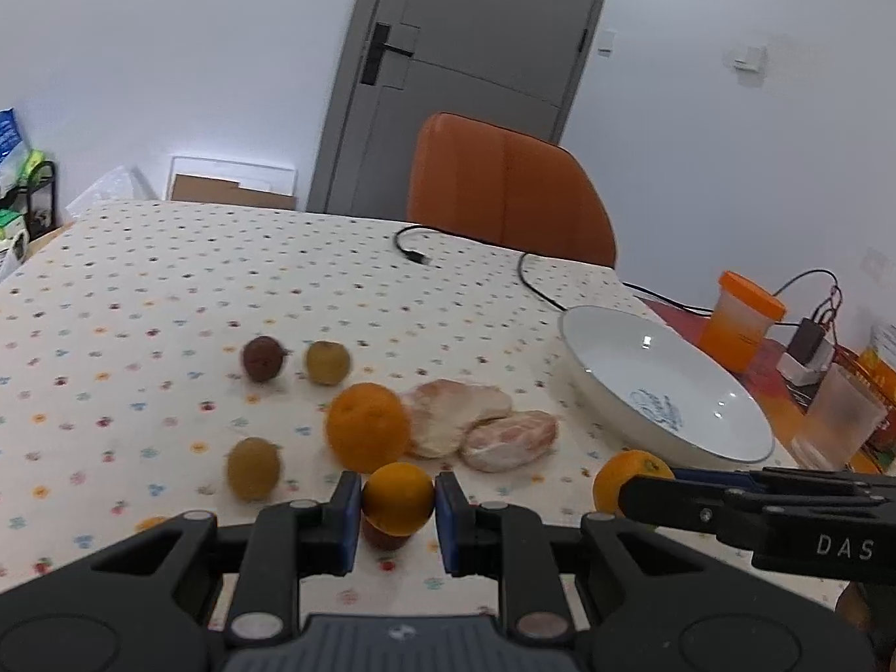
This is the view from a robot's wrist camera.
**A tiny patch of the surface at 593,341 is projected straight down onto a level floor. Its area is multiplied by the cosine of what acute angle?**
About 37°

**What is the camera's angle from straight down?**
About 63°

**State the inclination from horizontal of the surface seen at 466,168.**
About 63°

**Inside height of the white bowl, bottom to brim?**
About 3.4 cm

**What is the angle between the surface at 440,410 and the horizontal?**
About 17°

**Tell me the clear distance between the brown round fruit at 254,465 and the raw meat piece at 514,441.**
About 10.0 cm

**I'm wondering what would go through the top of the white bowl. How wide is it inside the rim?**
About 19.6 cm

